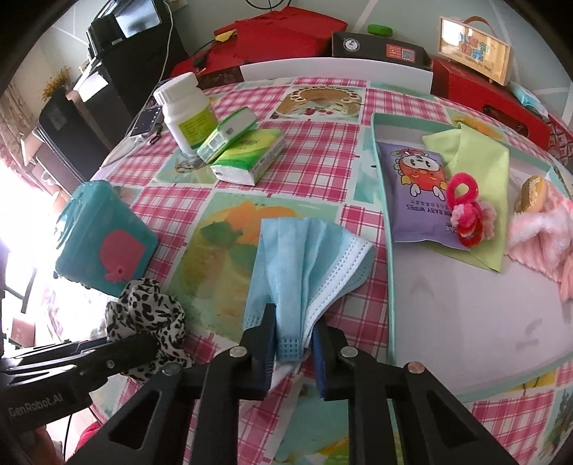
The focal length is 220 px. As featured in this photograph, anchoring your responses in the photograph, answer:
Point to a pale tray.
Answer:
(465,304)

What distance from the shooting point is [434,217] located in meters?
0.123

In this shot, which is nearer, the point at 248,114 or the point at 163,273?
the point at 163,273

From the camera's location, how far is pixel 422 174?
0.135 meters

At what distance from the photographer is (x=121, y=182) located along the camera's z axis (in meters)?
0.248

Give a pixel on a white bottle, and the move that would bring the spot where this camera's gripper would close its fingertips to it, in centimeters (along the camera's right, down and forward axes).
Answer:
(186, 111), offset (-11.2, -18.7, 5.1)

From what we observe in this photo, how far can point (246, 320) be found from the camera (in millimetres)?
127

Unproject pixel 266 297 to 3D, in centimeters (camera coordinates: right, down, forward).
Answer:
(-1.4, 2.6, 12.4)

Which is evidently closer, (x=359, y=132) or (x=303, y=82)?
(x=359, y=132)

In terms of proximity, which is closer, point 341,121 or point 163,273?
point 163,273

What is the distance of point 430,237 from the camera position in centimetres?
11.7

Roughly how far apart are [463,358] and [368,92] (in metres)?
0.341

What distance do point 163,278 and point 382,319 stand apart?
0.167 metres

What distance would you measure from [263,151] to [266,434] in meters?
0.212

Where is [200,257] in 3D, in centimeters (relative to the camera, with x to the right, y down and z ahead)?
(-7.1, 0.4, 16.2)

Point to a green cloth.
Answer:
(480, 171)

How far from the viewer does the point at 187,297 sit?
148 mm

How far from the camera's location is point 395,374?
66mm

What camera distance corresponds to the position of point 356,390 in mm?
56

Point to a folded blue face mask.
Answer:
(304,264)

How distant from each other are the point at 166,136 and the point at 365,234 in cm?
34.8

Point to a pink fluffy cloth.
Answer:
(540, 235)
